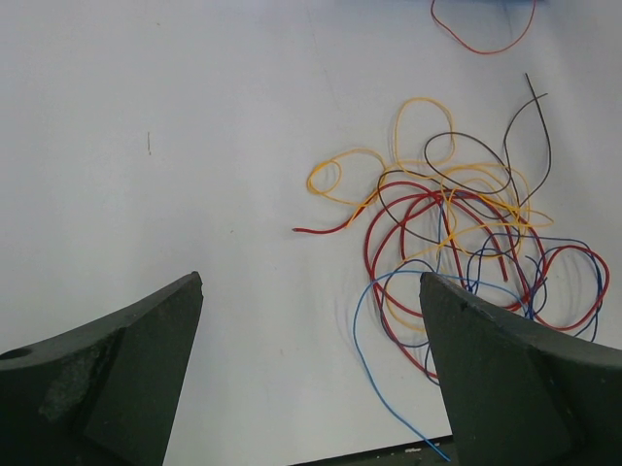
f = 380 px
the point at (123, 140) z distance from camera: 37.7 cm
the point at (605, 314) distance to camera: 41.3 cm
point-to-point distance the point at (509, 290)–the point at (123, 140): 42.8 cm
